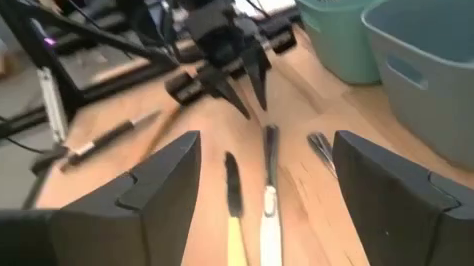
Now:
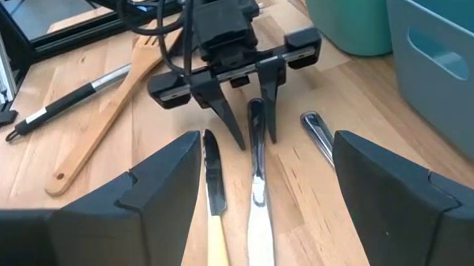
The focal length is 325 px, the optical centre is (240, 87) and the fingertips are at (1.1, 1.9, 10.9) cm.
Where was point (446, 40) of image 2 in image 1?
[410, 60]
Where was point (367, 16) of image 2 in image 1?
[358, 49]
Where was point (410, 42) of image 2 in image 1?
[387, 64]
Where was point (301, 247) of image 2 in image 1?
[307, 242]
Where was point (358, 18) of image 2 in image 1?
[351, 52]
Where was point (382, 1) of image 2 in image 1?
[365, 36]
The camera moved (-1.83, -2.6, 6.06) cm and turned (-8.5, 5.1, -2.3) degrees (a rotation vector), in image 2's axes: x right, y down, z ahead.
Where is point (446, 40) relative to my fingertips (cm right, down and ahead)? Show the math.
In image 1: (410, 60)
Lens distortion: small
Without the rotation = (410, 60) rotated by (8.5, -5.1, 2.3) degrees = (380, 19)
Disparity in x = 380 - 446 = -66 px
Pixels from centre = 380 - 240 = 140 px
Depth = (focal length * move right - pixels from centre * move ahead) / disparity = (325 * (-1.83) - 140 * 6.06) / (-66) = (-594.75 - 848.4) / (-66) = -1443.15 / (-66) = 21.9 cm
Right of the camera = (x - centre x) * depth / focal length = (446 - 240) * 21.9 / 325 = 13.9 cm
Down from the camera = (y - centre y) * depth / focal length = (40 - 87) * 21.9 / 325 = -3.2 cm
From the fingertips = (right, down, depth) - fingertips = (13.9, -3.2, 21.9) - (1.1, 1.9, 10.9) = (12.8, -5.1, 11.0) cm
Between the fingers? no
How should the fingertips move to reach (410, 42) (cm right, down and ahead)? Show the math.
In image 1: (387, 64)
Lens distortion: small
Without the rotation = (387, 64) rotated by (8.5, -5.1, 2.3) degrees = (358, 22)
Disparity in x = 358 - 410 = -52 px
Pixels from centre = 358 - 240 = 118 px
Depth = (focal length * move right - pixels from centre * move ahead) / disparity = (325 * (-1.83) - 118 * 6.06) / (-52) = (-594.75 - 715.08) / (-52) = -1309.83 / (-52) = 25.2 cm
Right of the camera = (x - centre x) * depth / focal length = (410 - 240) * 25.2 / 325 = 13.2 cm
Down from the camera = (y - centre y) * depth / focal length = (42 - 87) * 25.2 / 325 = -3.5 cm
From the fingertips = (right, down, depth) - fingertips = (13.2, -3.5, 25.2) - (1.1, 1.9, 10.9) = (12.1, -5.4, 14.3) cm
Between the fingers? no
